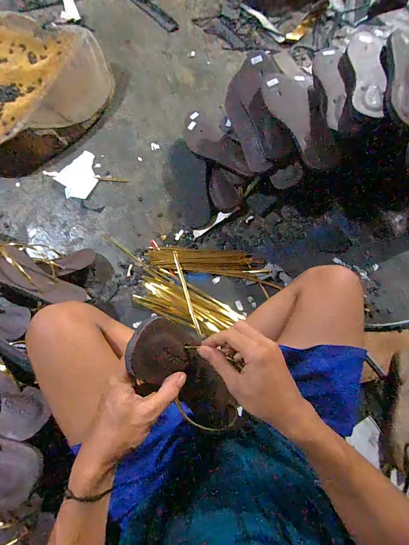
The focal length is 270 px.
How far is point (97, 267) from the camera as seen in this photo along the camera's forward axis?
2.148ft

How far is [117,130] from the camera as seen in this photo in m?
0.791

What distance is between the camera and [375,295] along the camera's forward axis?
2.098 ft

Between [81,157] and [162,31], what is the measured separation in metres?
0.545

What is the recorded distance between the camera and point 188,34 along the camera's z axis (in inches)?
35.10

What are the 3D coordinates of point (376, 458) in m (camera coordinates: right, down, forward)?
(0.348, 0.375, 0.543)

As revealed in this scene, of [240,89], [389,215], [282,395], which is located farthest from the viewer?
[389,215]

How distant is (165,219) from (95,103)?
0.401 meters

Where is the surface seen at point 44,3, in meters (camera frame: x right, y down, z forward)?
(-0.547, -0.922, 0.923)

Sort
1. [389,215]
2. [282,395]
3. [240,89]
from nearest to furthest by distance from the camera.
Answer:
[282,395] < [240,89] < [389,215]

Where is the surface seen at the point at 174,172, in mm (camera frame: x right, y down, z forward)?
(-80, -269, 722)

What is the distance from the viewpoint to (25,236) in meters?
0.681

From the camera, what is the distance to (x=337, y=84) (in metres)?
0.535

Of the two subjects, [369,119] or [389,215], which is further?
[389,215]

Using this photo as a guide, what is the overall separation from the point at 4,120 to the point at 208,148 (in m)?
0.522

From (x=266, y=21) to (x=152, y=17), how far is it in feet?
1.251

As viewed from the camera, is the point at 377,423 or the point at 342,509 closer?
the point at 342,509

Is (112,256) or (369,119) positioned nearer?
(369,119)

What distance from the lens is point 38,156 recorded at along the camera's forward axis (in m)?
0.708

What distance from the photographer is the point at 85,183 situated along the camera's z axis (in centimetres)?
71.4

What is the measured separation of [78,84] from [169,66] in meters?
0.321

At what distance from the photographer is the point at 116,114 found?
0.819 meters

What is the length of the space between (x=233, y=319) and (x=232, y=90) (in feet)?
1.705
